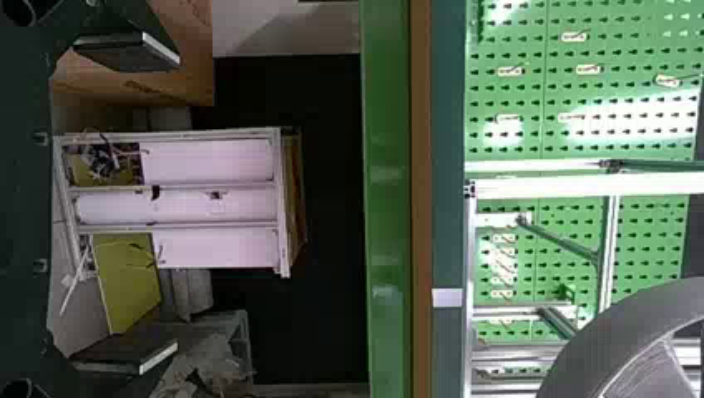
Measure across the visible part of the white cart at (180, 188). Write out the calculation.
Real span ≈ 33.1 cm
Edge pixels: (180, 133), (180, 267)
Apparent span = 267 − 133 = 134 px
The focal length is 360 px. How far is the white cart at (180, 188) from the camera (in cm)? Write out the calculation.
Distance = focal length × real span / apparent span = 360 × 33.1 / 134 = 88.9 cm
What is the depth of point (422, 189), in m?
0.423
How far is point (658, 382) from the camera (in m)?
0.282
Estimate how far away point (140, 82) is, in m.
0.751
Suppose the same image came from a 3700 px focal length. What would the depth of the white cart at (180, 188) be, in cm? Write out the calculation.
Distance = focal length × real span / apparent span = 3700 × 33.1 / 134 = 914.0 cm
